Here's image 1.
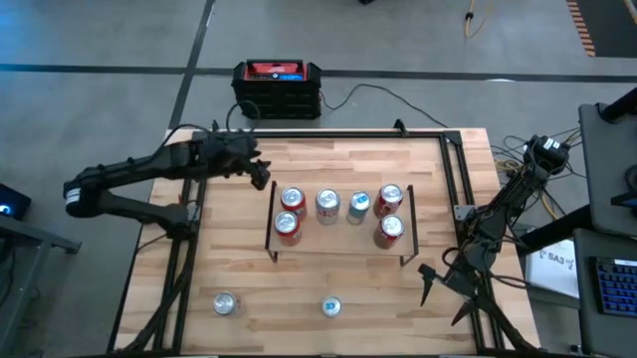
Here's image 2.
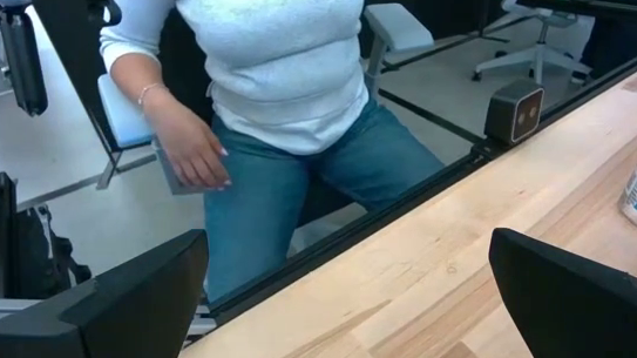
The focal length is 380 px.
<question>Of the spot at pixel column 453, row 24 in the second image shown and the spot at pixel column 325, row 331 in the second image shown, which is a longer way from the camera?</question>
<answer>The spot at pixel column 453, row 24 in the second image shown.</answer>
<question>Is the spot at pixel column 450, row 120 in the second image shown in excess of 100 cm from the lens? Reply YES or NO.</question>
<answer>YES.</answer>
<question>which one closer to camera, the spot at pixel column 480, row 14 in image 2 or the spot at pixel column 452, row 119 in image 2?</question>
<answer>The spot at pixel column 452, row 119 in image 2.</answer>
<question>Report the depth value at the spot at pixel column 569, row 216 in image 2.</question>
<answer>29 cm.</answer>
